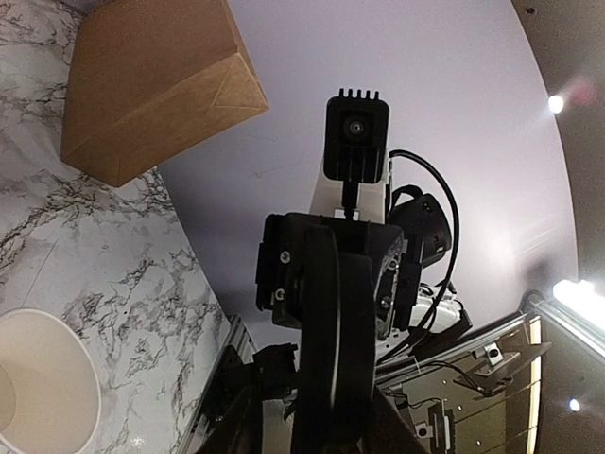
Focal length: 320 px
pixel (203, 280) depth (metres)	0.61
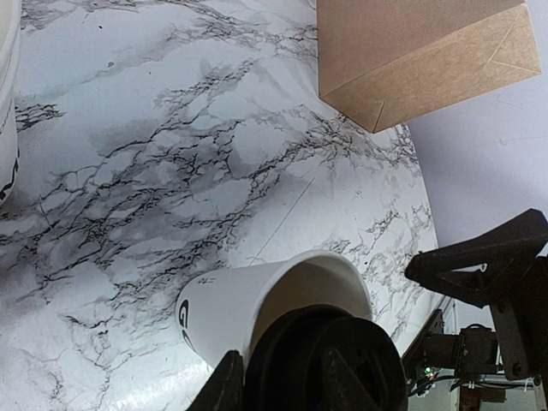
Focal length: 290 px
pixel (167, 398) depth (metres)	0.17
